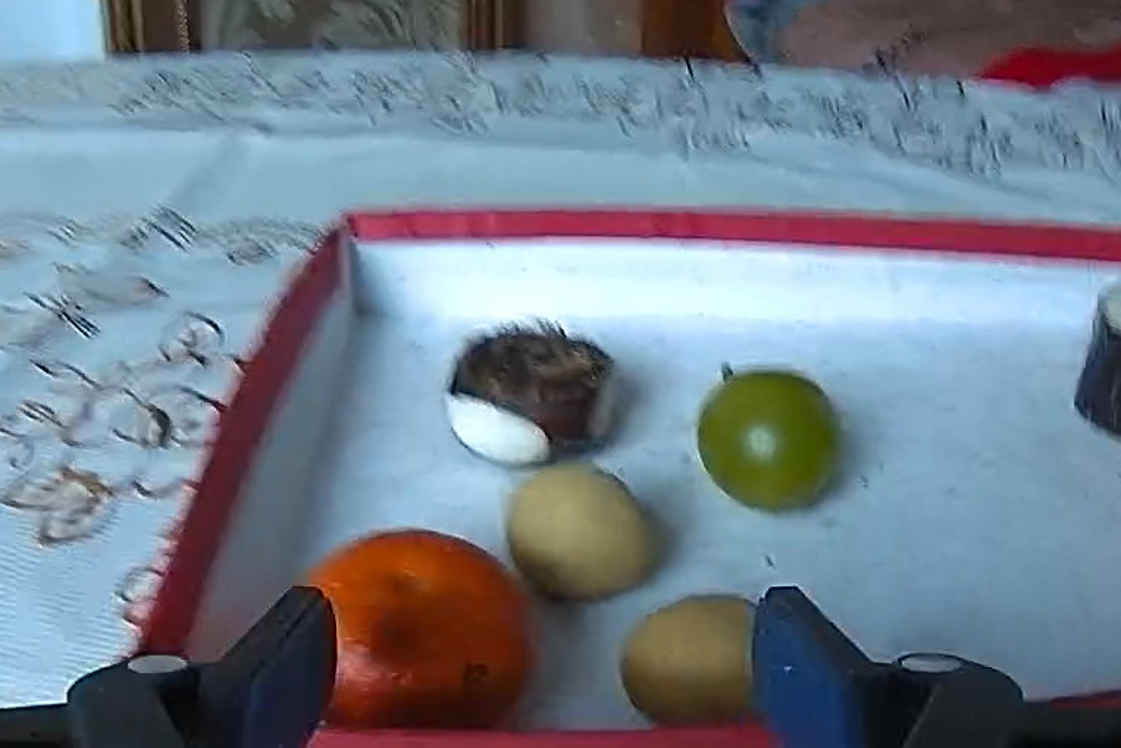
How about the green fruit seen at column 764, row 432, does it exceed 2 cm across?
Yes.
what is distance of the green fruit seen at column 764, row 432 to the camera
Depth: 24.8 cm.
